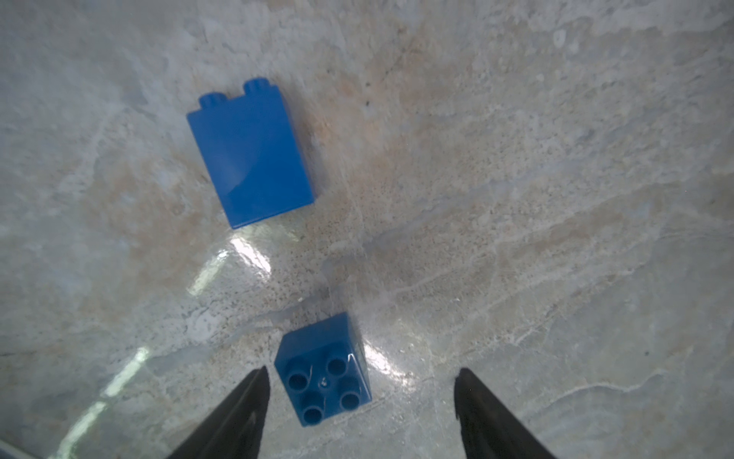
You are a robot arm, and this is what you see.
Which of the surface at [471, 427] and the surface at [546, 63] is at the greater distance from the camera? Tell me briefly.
Looks like the surface at [546, 63].
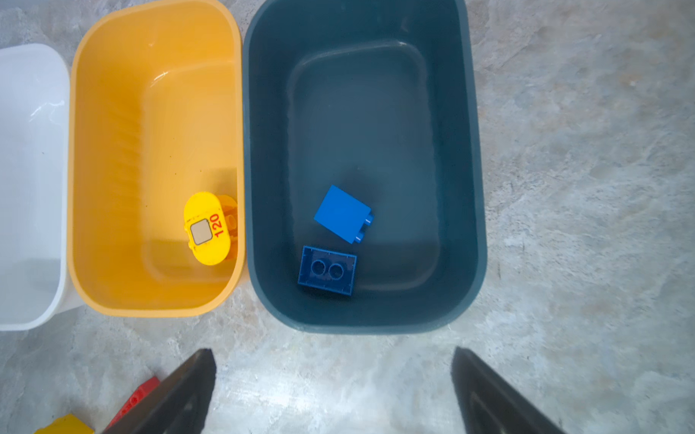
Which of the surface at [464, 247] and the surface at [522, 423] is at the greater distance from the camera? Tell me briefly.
Looks like the surface at [464, 247].
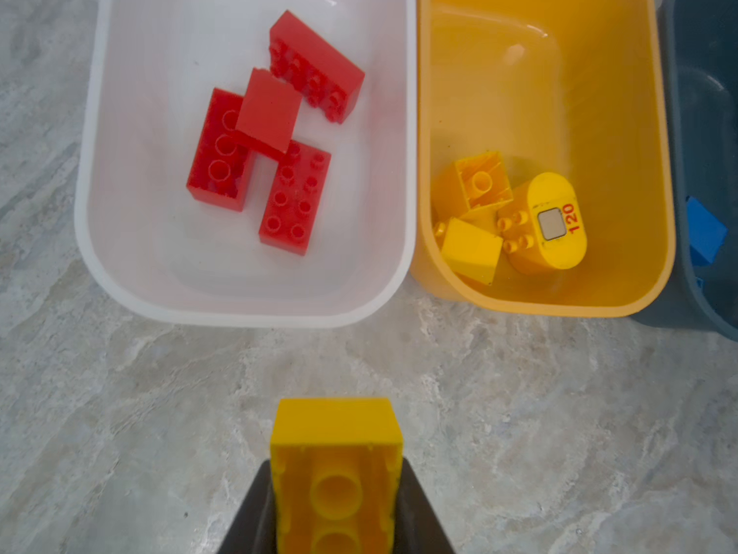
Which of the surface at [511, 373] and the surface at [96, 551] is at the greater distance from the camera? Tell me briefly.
Looks like the surface at [511, 373].
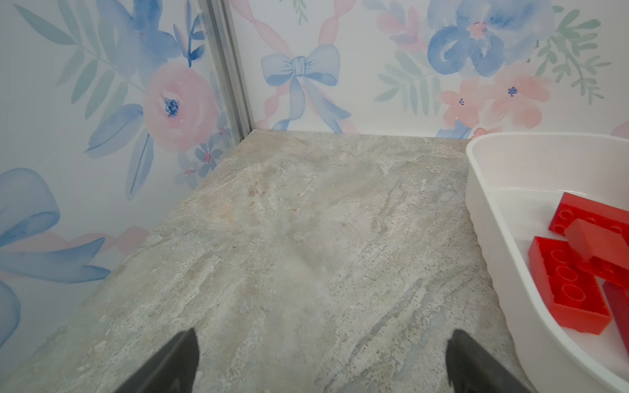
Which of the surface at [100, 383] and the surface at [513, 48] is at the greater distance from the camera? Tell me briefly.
Looks like the surface at [513, 48].
